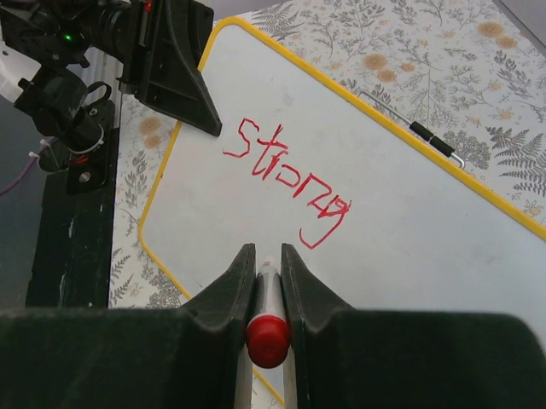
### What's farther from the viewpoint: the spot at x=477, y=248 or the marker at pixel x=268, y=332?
the spot at x=477, y=248

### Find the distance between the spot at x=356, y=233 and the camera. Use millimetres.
about 257 mm

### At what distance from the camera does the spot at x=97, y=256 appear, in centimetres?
about 47.7 cm

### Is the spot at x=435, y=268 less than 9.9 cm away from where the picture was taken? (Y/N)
N

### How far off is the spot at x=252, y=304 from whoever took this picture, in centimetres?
about 9.7 cm

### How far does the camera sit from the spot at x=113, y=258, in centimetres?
about 46.6 cm

